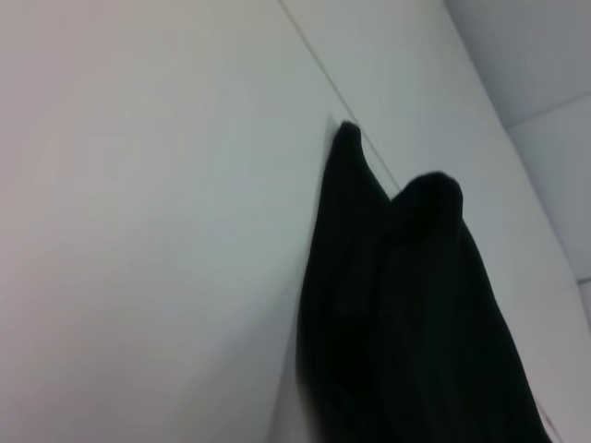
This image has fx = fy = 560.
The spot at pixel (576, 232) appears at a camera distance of 104.9 cm.
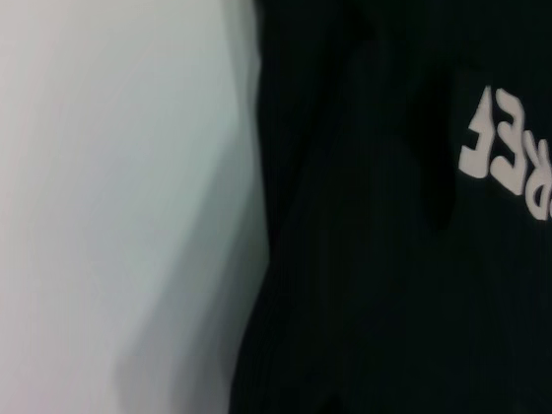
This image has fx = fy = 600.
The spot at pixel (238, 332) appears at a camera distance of 17.9 cm.
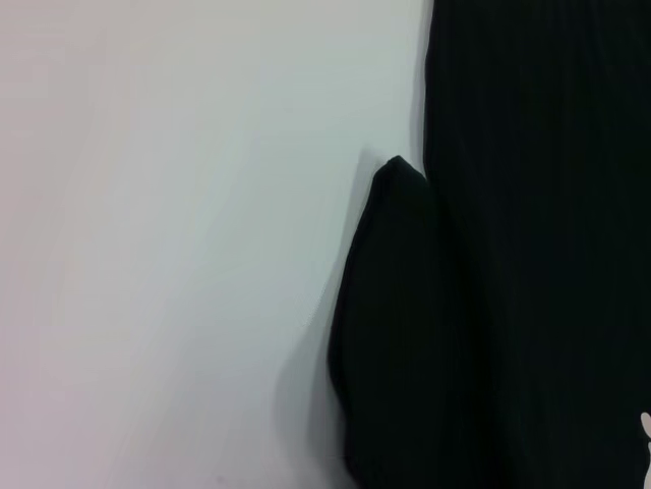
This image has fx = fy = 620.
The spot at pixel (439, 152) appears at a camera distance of 26.8 cm.
